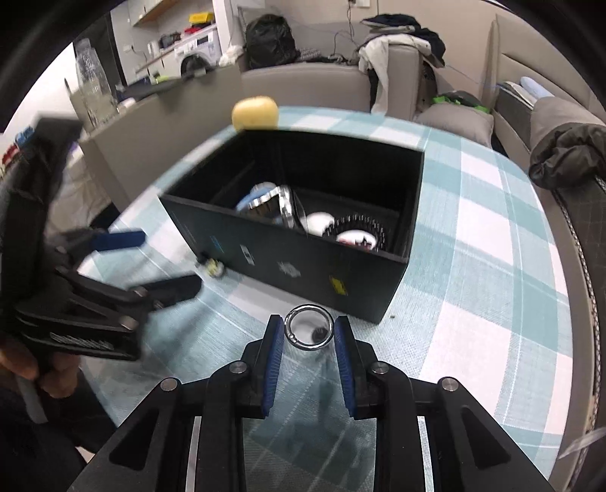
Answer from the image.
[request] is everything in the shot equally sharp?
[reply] no, the left side is blurry
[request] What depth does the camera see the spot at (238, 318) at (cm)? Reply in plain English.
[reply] 16.2cm from the camera.
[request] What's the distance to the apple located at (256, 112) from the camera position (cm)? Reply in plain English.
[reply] About 28.8cm from the camera.
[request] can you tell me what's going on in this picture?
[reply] a gripper is holding a shiny metal ring in front of a black box of small items on a cloth-covered table, with another gripper on the left and a cluttered living space behind.
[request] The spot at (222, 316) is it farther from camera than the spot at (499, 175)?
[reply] No.
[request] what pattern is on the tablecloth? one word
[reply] checkered
